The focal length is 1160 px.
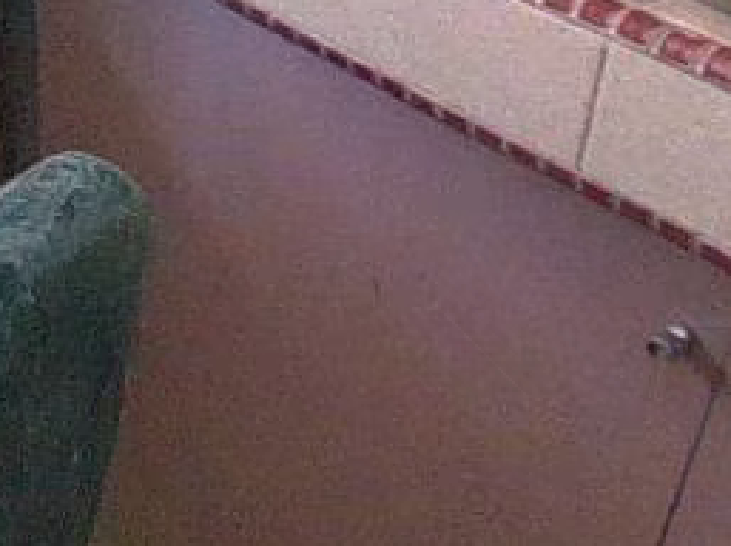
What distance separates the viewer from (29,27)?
33.97 inches

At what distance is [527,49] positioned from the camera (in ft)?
1.51

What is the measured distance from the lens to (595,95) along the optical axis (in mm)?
445

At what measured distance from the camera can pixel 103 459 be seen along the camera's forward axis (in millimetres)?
93

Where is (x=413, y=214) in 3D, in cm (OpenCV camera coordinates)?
(2.7, -3.3, 62.7)

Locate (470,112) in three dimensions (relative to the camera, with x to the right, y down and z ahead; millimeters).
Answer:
(46, -71, 493)

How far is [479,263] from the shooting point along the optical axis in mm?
604

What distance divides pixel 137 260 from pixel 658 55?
14.07 inches

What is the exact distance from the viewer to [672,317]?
1.730ft

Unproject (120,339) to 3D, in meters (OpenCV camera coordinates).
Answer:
(-0.019, 0.005, 0.092)

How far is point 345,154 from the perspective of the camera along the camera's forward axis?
65.0 cm

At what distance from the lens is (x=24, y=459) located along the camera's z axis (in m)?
0.07

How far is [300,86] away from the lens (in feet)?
2.16
